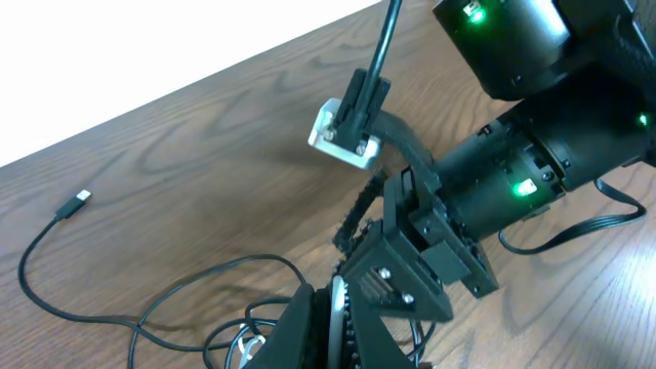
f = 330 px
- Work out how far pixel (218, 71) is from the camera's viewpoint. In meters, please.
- Approximately 0.554 m
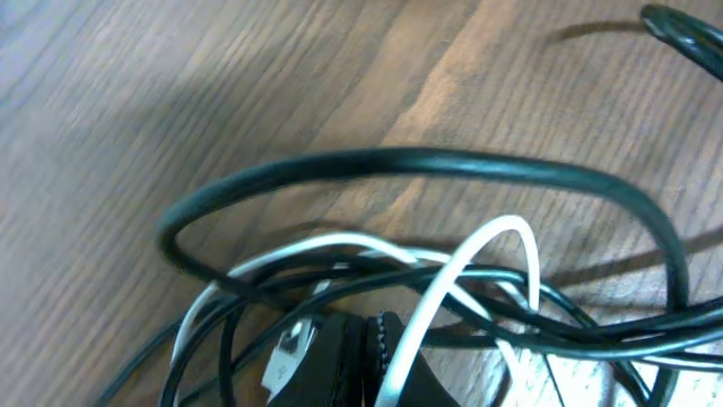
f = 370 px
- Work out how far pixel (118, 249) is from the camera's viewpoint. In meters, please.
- Approximately 0.159 m
